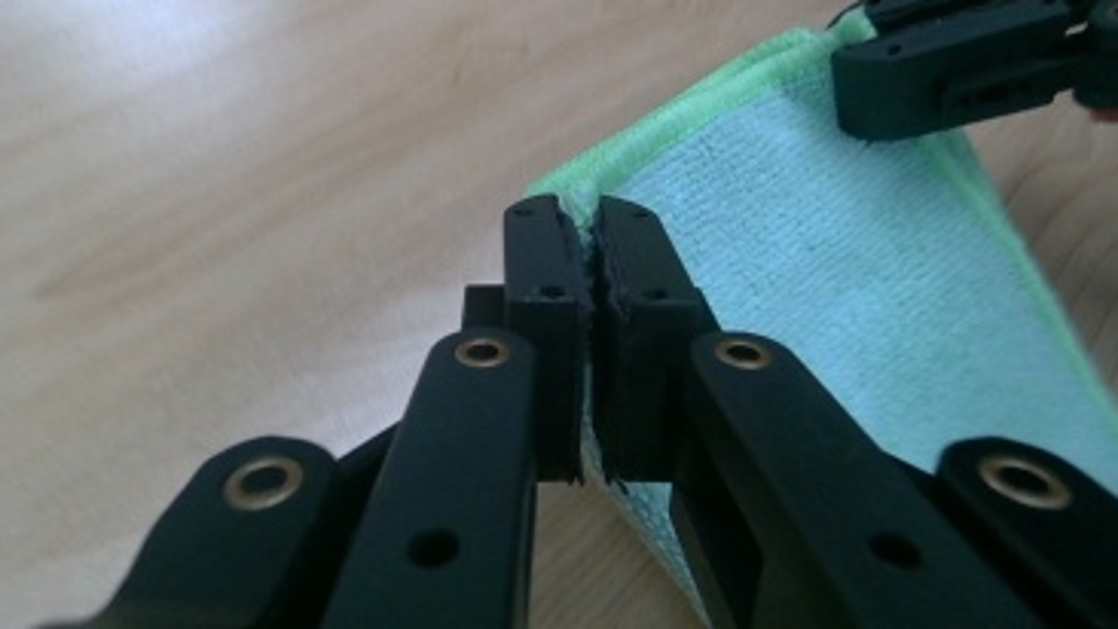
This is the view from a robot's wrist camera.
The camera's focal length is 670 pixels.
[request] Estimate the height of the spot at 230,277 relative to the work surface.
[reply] Its height is 0.0 cm.
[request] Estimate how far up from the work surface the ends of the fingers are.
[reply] The tips are 6.3 cm up.
